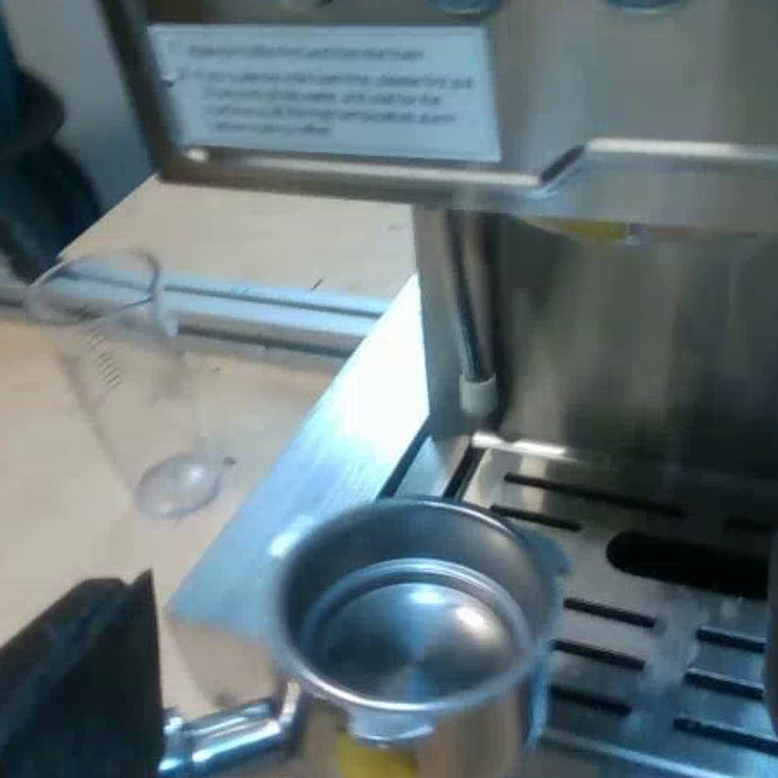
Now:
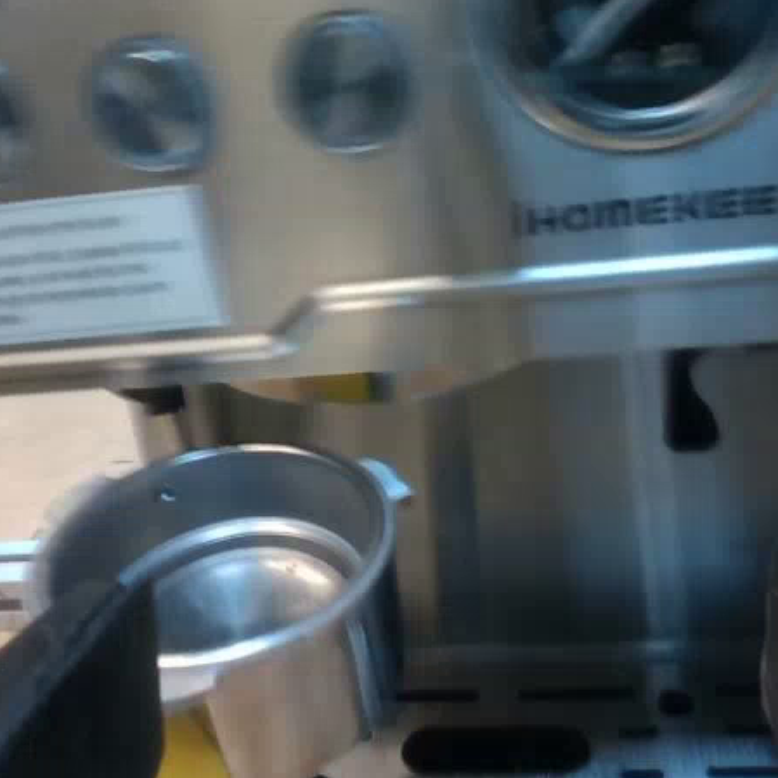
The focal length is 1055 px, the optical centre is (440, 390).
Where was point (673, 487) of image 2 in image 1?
out of view
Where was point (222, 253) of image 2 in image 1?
[506, 96]
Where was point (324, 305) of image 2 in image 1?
[593, 157]
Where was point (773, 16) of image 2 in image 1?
out of view
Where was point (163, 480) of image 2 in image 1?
moved
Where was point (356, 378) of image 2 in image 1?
[614, 221]
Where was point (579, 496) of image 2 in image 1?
out of view
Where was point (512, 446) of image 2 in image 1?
[768, 289]
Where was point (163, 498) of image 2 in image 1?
moved
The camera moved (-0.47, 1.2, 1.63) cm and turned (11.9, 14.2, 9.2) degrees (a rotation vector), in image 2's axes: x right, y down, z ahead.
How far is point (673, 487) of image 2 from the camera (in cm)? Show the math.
In image 1: out of view, so can't triangulate
Estimated depth ~ 32.2 cm
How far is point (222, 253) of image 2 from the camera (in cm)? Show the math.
In image 1: (506, 96)
Lens distortion: small
Without the rotation = (506, 96) rotated by (-11.9, -14.2, -9.2) degrees = (215, 333)
Shift in y = 333 - 253 = 80 px
Pixels from centre = 333 - 390 = -57 px
Depth = (focal length * move down - pixels from centre * move ahead) / shift = (1055 * 1.2 - (-57) * 1.63) / 80 = (1266 - (-92.91)) / 80 = 1358.91 / 80 = 17.0 cm
